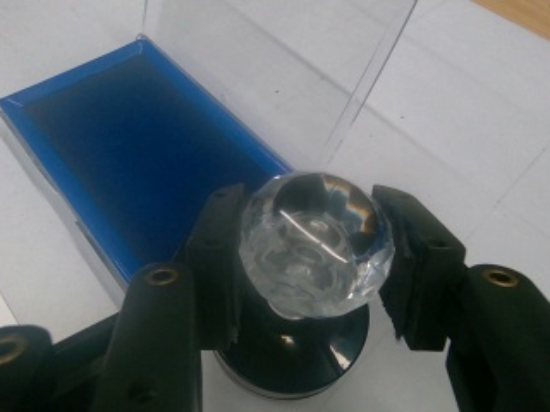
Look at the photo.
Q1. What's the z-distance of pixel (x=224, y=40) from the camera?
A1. 24.2 centimetres

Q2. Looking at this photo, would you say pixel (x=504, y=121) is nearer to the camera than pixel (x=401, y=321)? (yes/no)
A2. no

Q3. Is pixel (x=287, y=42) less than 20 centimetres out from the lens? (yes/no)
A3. no

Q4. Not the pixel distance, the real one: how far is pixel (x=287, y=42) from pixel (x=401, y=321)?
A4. 21.0 centimetres

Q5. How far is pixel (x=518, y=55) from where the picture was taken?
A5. 25.1 centimetres

